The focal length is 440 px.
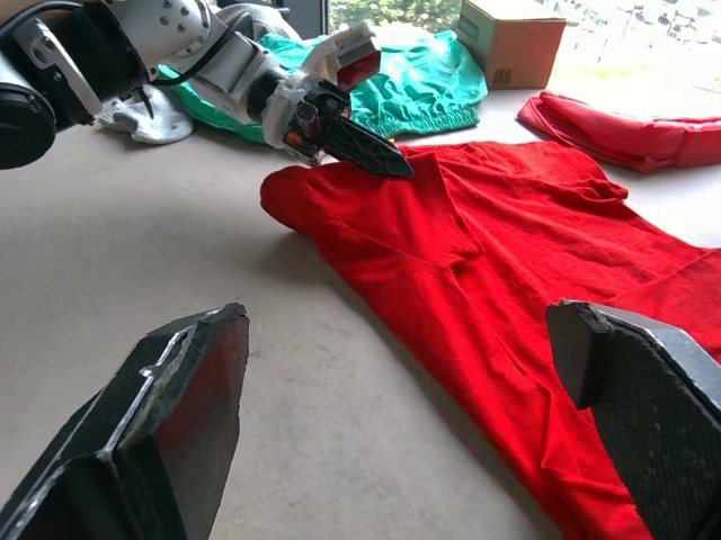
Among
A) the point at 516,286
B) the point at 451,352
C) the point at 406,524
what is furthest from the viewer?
the point at 516,286

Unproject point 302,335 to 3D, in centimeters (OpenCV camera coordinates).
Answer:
(-3.7, 4.4, 28.3)

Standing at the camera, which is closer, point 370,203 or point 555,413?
point 555,413

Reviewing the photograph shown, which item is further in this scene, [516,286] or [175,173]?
[175,173]

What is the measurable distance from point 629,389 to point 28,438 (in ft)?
0.89

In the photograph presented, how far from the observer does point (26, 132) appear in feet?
0.85

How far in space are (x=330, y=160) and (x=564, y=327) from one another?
0.34 meters

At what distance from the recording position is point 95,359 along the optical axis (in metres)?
0.26

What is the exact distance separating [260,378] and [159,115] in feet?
1.21

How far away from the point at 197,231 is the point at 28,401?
0.542 feet

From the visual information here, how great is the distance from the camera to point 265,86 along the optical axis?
0.34 metres

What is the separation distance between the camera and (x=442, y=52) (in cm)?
63.8

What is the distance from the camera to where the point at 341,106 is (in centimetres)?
33.2

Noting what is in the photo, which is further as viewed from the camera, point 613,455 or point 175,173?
point 175,173

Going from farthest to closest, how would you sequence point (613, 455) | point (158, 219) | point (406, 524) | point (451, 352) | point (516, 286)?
point (158, 219) → point (516, 286) → point (451, 352) → point (406, 524) → point (613, 455)

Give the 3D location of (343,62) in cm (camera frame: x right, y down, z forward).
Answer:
(-1.4, -16.3, 35.0)

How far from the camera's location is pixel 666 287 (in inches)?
12.44

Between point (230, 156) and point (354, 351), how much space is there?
283 mm

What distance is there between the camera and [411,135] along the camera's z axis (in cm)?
51.4

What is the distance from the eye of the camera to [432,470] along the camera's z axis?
222mm

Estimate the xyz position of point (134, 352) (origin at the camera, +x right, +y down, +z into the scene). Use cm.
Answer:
(-3.7, 1.4, 7.1)

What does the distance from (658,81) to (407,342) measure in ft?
2.15

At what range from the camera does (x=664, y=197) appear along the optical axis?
0.43 meters
